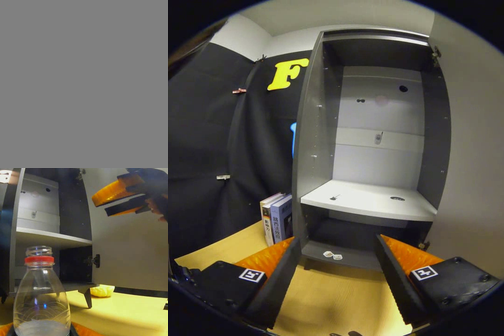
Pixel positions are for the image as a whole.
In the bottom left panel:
[request] Calculate the distance from pixel [45, 320] to pixel [10, 295]. Give it in cm.
[reply] 26.2 centimetres
[request] does the grey cabinet seen at [42, 220] sit closer to the lens than pixel [10, 295] does
[reply] No
[request] Along the viewing direction, how far away is pixel [96, 328] (cm)?
[reply] 34.5 centimetres
[request] In this picture, how far from the camera is pixel [45, 320] (cm)?
[reply] 8.3 centimetres
[request] Which is the far one, pixel [33, 335] or pixel [122, 334]?
[reply] Pixel [122, 334]
[request] How far is pixel [95, 283] from where the picture was taken (cm)?
[reply] 52.5 centimetres
